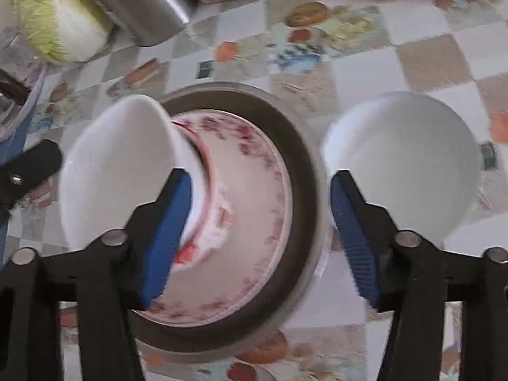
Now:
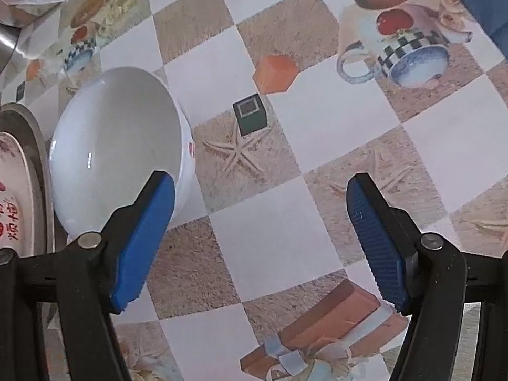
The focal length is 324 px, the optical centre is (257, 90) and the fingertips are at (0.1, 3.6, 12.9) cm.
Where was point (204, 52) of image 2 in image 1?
[449, 95]
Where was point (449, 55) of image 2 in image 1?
out of view
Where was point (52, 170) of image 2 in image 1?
[327, 164]
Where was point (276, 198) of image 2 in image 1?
[497, 223]
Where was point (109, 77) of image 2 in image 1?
[398, 96]
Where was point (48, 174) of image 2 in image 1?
[323, 167]
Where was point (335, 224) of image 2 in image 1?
out of view
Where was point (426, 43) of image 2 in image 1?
out of view
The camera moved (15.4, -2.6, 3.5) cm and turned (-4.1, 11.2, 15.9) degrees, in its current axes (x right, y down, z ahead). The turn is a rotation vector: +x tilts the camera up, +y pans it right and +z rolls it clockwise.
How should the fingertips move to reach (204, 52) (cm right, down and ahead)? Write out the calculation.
In image 1: (449, 95)
Lens distortion: too large to triangulate
Depth ~ 24.7 cm
Right of the camera = (x - centre x) * depth / focal length = (204 - 257) * 24.7 / 324 = -4.0 cm
Down from the camera = (y - centre y) * depth / focal length = (52 - 90) * 24.7 / 324 = -2.9 cm
From the fingertips = (right, down, depth) - fingertips = (-4.0, -2.9, 24.7) - (0.1, 3.6, 12.9) = (-4.1, -6.5, 11.8) cm
If I closed now, would that point be between the fingertips? no
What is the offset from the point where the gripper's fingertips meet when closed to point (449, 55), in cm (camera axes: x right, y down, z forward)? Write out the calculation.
In image 1: out of view, so can't triangulate
Depth ~ 18.3 cm
Right of the camera ~ 12.5 cm
Down from the camera ~ -2.3 cm
From the fingertips = (right, down, depth) - fingertips = (12.5, -2.3, 18.3) - (0.1, 3.6, 12.9) = (12.4, -5.9, 5.4) cm
If I closed now, would that point be between the fingertips? no
